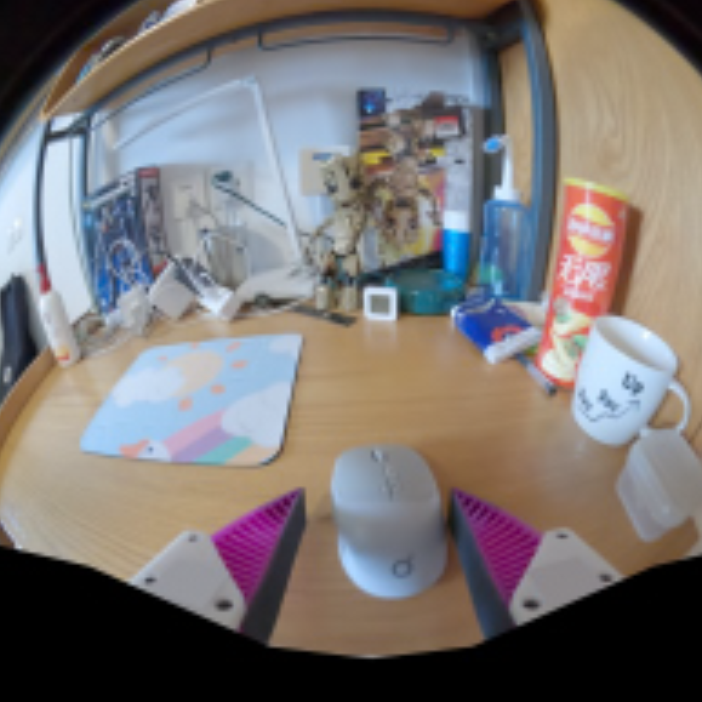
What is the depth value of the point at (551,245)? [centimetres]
It's 36.8 centimetres away.
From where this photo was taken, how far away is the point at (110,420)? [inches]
I'd say 11.0 inches.
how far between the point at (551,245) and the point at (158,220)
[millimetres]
Estimated: 706 millimetres.
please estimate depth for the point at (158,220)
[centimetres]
Roughly 52.2 centimetres from the viewpoint.
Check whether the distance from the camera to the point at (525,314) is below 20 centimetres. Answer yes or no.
No
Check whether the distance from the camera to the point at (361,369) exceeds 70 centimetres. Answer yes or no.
No
